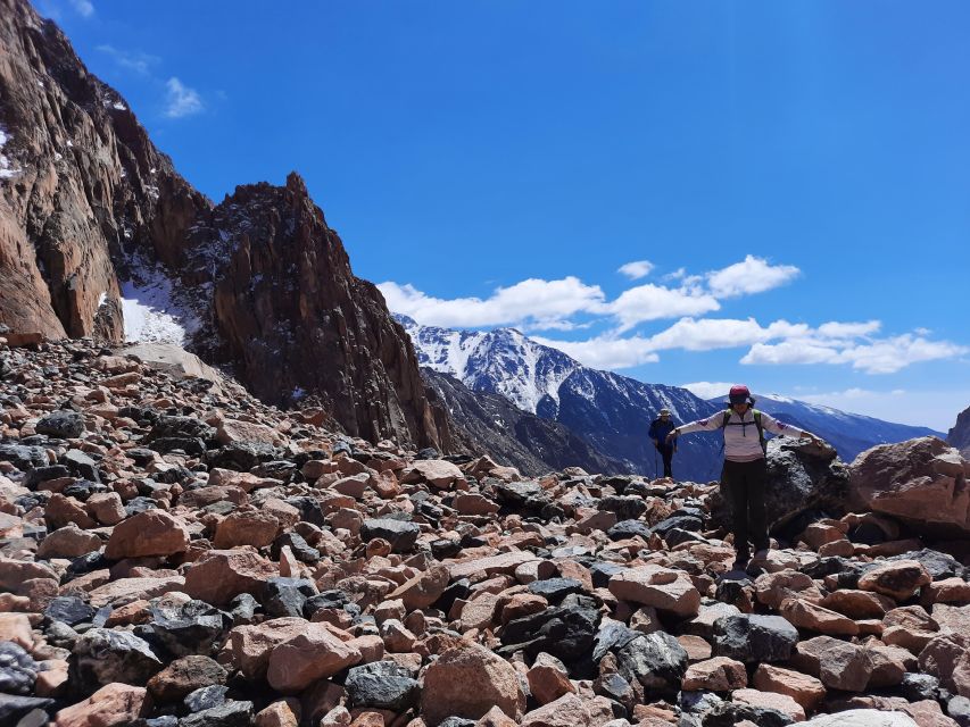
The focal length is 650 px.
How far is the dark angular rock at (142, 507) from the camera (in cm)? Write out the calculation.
Edges: (125, 510), (155, 500)
Physical size ≈ 36.0 cm
Size in pixels = sqrt((155 - 125)^2 + (510 - 500)^2) = 32 px
Distance from the camera = focal length * physical size / size in pixels = 650 * 36.0 / 32 = 731.2 cm
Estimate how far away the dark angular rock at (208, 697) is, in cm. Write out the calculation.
Edges: (183, 704), (227, 690)
Physical size ≈ 27.4 cm
Size in pixels = sqrt((227 - 183)^2 + (704 - 690)^2) = 46 px
Distance from the camera = focal length * physical size / size in pixels = 650 * 27.4 / 46 = 387.2 cm
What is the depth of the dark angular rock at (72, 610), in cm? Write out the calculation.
Edges: (49, 602), (93, 616)
Physical size ≈ 33.6 cm
Size in pixels = sqrt((93 - 49)^2 + (616 - 602)^2) = 46 px
Distance from the camera = focal length * physical size / size in pixels = 650 * 33.6 / 46 = 474.8 cm
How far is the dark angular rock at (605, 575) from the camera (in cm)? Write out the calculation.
Edges: (589, 569), (624, 569)
Physical size ≈ 33.9 cm
Size in pixels = 624 - 589 = 35 px
Distance from the camera = focal length * physical size / size in pixels = 650 * 33.9 / 35 = 629.6 cm
